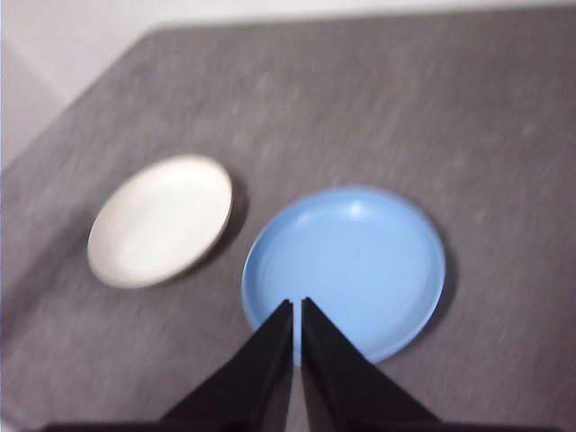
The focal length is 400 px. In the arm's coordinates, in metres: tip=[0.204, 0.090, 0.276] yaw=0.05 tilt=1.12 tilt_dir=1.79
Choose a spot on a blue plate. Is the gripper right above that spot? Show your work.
Blue plate: pixel (356, 249)
Going straight down, the gripper lands: below the image
Gap right in the image ~ -0.015 m
Gap up in the image ~ 0.196 m
Image right, in the arm's axes = (cos(yaw), sin(yaw)) = (cos(0.05), sin(0.05)) = (0.999, 0.050)
Image up, in the arm's axes = (-sin(yaw), cos(yaw)) = (-0.050, 0.999)
Move = gap right * image right + gap up * image up = -0.015 * (0.999, 0.050) + 0.196 * (-0.050, 0.999) = (-0.025, 0.195) m
New position = tip + move = (0.204, 0.090) + (-0.025, 0.195) = (0.179, 0.285) m
Distance to move = sqrt((-0.025)**2 + 0.195**2) = 0.197 m
Lined up (within 0.02 m)? 0.197 >= 0.02, so no
